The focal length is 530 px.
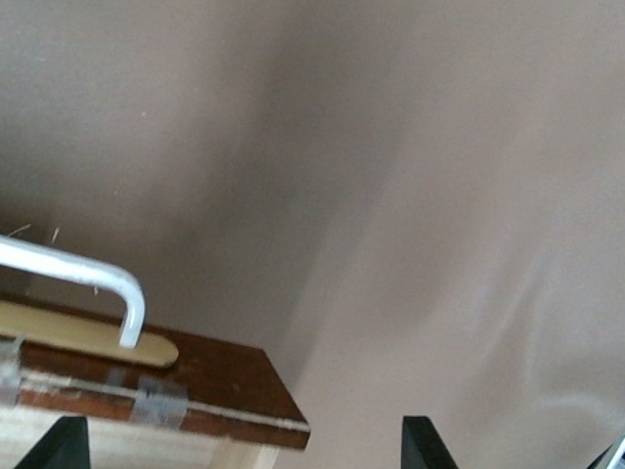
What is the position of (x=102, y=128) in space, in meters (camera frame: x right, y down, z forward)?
(-0.140, -0.070, 0.344)

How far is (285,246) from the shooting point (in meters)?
0.413

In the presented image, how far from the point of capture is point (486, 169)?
45.5 centimetres

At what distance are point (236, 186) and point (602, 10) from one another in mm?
334

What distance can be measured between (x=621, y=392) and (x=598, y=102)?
32.2cm

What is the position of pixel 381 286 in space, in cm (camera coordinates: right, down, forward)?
(5.7, 4.4, 45.2)

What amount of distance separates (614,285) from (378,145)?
0.304 meters

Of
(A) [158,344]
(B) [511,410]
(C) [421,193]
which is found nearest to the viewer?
(A) [158,344]

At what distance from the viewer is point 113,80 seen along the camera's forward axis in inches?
13.34

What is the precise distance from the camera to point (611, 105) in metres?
0.479

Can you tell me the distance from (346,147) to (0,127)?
238 mm

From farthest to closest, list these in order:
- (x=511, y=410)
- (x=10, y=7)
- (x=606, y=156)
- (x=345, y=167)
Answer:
1. (x=511, y=410)
2. (x=606, y=156)
3. (x=345, y=167)
4. (x=10, y=7)

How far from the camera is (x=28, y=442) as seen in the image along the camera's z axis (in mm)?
298

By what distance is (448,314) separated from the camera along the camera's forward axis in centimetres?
48.5

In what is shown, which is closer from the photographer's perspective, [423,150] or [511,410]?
[423,150]

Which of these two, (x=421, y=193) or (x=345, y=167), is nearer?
(x=345, y=167)

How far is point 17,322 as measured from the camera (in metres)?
0.228

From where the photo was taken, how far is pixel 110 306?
1.243ft

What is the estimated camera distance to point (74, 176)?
0.346 metres

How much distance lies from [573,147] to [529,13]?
4.91 inches

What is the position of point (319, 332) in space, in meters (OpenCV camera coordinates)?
(0.005, 0.081, 0.445)

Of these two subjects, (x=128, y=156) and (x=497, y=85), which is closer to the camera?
(x=128, y=156)

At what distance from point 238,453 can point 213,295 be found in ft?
0.454
